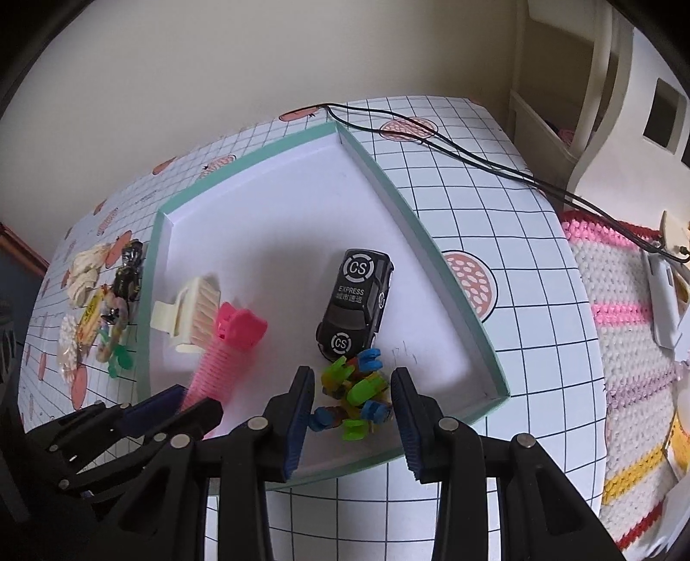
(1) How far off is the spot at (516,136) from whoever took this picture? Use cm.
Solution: About 31.7 cm
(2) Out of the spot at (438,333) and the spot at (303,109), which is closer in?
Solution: The spot at (438,333)
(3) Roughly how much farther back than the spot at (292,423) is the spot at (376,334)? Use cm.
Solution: About 8.3 cm
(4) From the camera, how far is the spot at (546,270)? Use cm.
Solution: About 15.6 cm
